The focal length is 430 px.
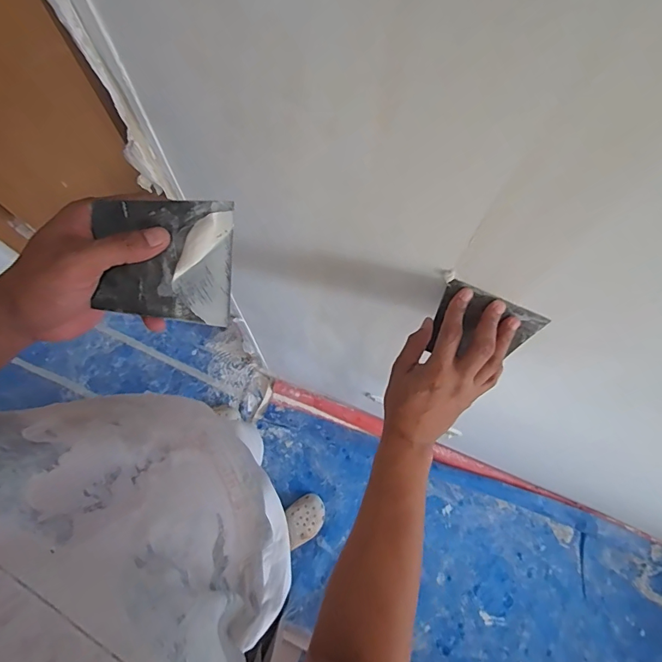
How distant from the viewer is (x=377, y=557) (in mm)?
413

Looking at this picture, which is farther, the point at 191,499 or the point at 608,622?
the point at 608,622

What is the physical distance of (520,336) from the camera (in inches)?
18.22

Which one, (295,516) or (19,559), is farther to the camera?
(295,516)

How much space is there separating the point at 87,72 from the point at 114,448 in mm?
312

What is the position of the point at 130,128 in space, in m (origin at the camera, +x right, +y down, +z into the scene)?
(-0.192, -0.194, 0.414)

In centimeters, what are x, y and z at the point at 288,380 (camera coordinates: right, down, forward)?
(-14.8, 17.3, 150.1)

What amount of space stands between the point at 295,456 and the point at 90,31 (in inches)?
51.96

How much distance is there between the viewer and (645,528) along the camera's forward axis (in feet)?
4.723

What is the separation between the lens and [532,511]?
1.435 m

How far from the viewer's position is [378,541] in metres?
0.419

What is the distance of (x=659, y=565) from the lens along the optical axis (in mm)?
1429

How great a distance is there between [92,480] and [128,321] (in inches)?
55.13

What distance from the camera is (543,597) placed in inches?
54.87

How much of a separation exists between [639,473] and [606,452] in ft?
0.360

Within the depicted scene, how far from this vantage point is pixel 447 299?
0.457 metres

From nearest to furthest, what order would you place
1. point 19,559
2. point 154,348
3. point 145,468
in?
point 19,559
point 145,468
point 154,348

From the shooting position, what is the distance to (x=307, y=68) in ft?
0.871

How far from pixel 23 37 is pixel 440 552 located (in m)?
1.807

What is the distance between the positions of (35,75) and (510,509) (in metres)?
1.853

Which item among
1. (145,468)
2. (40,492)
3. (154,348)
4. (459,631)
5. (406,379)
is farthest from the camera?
(154,348)

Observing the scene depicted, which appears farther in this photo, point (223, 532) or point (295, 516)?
point (295, 516)

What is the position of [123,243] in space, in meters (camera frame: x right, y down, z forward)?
(-0.145, -0.061, 0.302)
